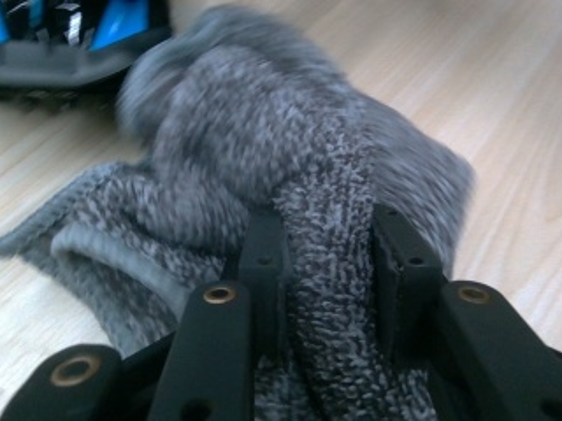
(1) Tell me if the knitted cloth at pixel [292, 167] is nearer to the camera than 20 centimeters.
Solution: Yes
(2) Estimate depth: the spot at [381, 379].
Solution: 7.6 centimeters
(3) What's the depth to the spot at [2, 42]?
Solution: 9.8 centimeters
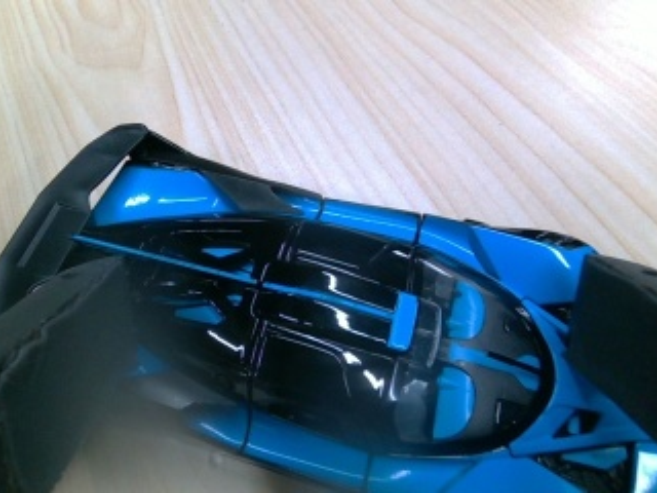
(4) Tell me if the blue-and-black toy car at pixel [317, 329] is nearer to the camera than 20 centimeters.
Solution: Yes
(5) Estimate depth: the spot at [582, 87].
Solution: 15.9 centimeters
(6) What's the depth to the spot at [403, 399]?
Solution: 8.5 centimeters
